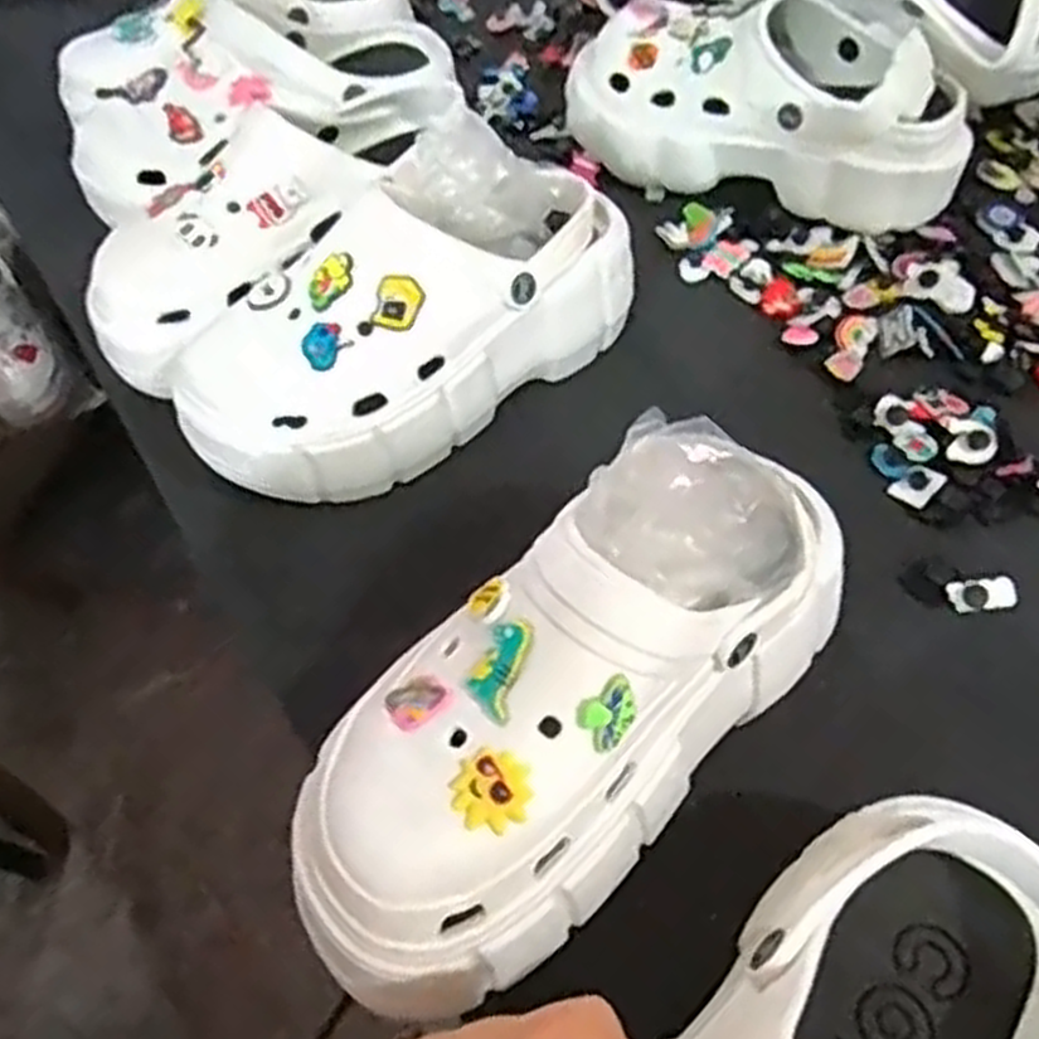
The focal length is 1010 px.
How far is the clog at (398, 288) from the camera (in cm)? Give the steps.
Opposite edges: (238, 487), (586, 183)
True size ≈ 23.9 cm
Size in pixels = √((586 − 238)² + (487 − 183)²) = 462 px
Distance = focal length × true size / size in pixels = 1010 × 23.9 / 462 = 52.2 cm
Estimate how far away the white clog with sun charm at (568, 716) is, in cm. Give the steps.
Opposite edges: (803, 477), (321, 962)
True size ≈ 25.4 cm
Size in pixels = √((803 − 321)² + (962 − 477)²) = 684 px
Distance = focal length × true size / size in pixels = 1010 × 25.4 / 684 = 37.5 cm
